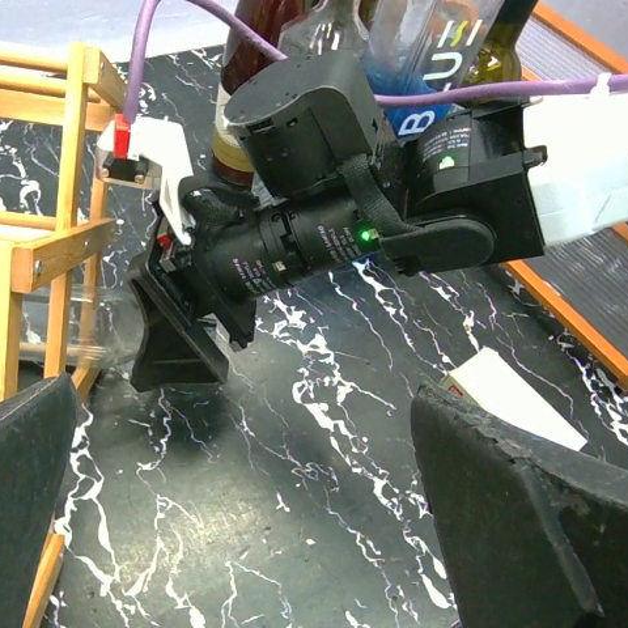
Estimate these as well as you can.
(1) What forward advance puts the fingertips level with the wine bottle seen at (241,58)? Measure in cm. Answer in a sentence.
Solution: Ignoring sideways offset, the wine bottle seen at (241,58) is ahead of the fingertips along the gripper's axis by 42 cm.
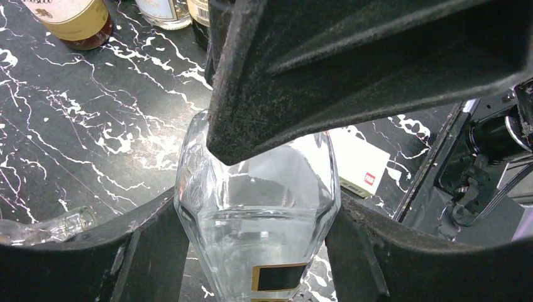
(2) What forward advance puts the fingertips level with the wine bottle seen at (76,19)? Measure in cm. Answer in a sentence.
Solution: Ignoring sideways offset, the wine bottle seen at (76,19) is ahead of the fingertips along the gripper's axis by 24 cm.
